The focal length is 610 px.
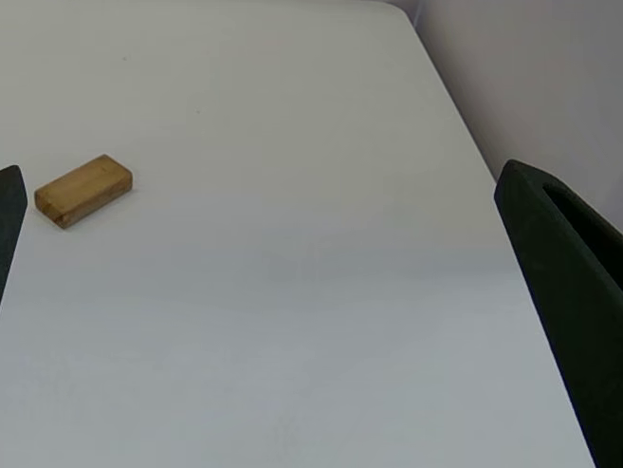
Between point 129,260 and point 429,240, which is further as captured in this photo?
point 429,240

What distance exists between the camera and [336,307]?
358 millimetres

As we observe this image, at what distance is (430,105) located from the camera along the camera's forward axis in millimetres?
556

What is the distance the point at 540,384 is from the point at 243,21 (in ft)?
1.484

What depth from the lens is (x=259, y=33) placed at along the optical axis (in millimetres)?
616

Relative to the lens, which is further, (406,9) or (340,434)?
(406,9)

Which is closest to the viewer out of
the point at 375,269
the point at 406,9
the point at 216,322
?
the point at 216,322

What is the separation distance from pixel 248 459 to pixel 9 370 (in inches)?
4.88

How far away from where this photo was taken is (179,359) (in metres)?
0.309

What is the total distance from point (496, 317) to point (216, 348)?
165mm

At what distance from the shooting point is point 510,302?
1.277ft

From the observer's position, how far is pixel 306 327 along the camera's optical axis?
34.2 centimetres

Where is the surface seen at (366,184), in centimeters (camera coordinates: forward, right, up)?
(45.3, 3.7, 3.6)

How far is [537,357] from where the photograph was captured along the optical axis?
1.179 feet

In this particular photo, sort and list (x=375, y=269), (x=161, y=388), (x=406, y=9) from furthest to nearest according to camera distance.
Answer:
(x=406, y=9), (x=375, y=269), (x=161, y=388)

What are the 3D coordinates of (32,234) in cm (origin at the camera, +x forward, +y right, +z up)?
(35.3, -17.1, 0.0)

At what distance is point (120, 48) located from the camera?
547 mm

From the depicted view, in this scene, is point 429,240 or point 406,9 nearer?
point 429,240

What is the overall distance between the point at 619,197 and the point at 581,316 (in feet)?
1.081

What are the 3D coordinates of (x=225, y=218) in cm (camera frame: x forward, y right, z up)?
(39.6, -5.7, 1.0)

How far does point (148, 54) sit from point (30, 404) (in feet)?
1.213

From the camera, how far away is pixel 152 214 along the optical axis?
387mm

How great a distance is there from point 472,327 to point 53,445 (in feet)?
0.765
